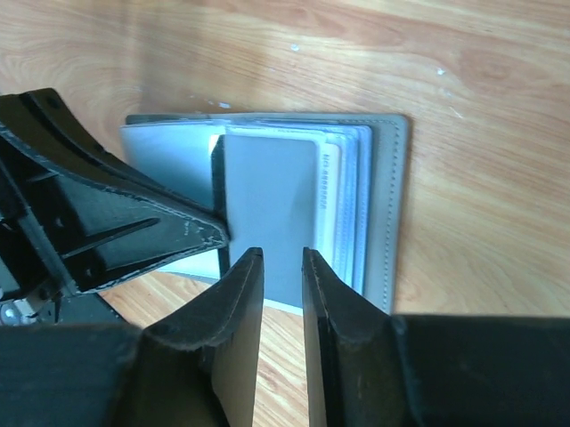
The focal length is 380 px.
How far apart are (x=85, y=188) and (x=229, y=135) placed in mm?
73

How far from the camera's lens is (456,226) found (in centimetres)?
15.6

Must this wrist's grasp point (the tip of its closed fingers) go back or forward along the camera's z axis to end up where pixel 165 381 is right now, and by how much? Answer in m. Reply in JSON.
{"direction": "back", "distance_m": 0.107}

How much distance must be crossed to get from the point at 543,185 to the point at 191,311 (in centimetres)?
12.7

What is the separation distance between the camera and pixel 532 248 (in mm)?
142

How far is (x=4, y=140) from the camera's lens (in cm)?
16.5

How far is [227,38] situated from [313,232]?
0.373 ft

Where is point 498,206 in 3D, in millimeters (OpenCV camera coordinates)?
(81, -3, 145)

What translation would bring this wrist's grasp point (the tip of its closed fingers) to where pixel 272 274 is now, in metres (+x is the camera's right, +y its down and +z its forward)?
(0.001, 0.013, 0.043)

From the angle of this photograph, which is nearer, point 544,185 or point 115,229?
point 544,185

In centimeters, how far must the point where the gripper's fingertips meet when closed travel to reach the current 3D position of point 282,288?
4.9

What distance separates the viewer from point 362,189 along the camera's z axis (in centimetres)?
16.5

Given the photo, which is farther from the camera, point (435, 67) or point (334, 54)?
point (334, 54)

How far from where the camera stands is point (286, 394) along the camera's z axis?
0.775 feet

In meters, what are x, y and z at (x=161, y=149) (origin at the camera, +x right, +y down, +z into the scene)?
(-0.064, -0.033, 0.198)

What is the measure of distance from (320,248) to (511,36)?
0.109m

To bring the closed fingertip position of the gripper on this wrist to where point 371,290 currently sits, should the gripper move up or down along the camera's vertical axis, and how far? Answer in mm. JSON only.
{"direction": "down", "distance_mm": 19}

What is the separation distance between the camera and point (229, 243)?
19.8cm

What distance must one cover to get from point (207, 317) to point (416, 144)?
11.6cm

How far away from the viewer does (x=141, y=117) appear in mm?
248

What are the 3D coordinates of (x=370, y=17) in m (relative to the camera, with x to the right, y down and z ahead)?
(0.035, -0.081, 0.156)

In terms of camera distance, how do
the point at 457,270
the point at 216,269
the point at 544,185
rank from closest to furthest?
the point at 544,185 → the point at 457,270 → the point at 216,269

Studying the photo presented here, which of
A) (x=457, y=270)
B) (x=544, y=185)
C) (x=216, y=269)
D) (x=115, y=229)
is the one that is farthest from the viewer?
(x=216, y=269)

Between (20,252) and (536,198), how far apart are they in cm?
22.1

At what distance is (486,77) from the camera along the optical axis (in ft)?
0.451

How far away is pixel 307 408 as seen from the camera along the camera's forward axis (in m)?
0.228

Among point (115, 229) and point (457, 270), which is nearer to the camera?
point (457, 270)
